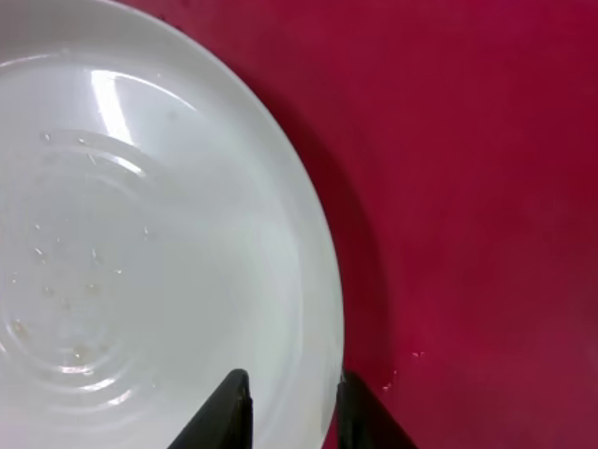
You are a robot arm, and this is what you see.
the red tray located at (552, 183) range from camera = 13 cm
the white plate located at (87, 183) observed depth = 14 cm
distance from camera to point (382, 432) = 7 cm
